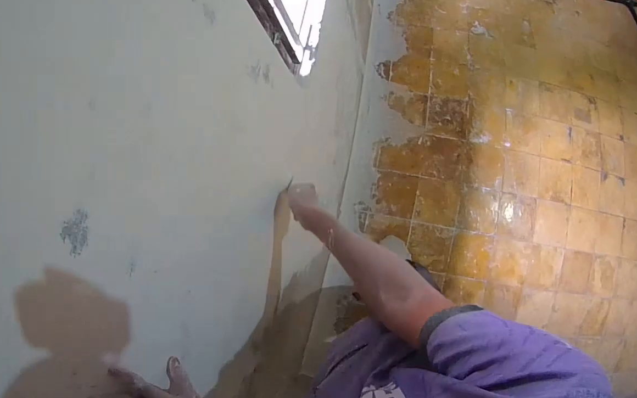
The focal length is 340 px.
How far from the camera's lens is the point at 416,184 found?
4.798 ft

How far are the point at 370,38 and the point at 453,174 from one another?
0.786 meters

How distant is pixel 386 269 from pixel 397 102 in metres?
1.235

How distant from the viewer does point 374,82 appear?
1.548 meters

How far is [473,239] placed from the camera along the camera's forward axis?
1376mm

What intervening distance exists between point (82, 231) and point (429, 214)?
1.375m

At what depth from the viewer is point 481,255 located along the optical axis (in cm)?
137.2

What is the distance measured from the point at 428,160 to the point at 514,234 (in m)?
0.529

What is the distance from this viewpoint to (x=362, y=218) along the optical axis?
1490mm

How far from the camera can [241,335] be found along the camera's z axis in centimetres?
64.9

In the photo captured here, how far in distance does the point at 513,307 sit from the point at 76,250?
1616 mm

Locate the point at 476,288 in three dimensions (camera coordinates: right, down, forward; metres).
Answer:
(0.718, 0.403, 1.357)

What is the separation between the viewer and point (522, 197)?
1339 millimetres

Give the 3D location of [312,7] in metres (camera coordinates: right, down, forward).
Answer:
(-0.002, -0.483, 0.761)

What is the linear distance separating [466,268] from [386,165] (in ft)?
1.934

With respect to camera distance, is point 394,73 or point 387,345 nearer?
point 387,345

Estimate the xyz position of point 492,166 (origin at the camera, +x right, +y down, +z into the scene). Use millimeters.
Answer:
(797, -131, 1386)

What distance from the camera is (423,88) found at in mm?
1515

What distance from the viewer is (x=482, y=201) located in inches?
54.47
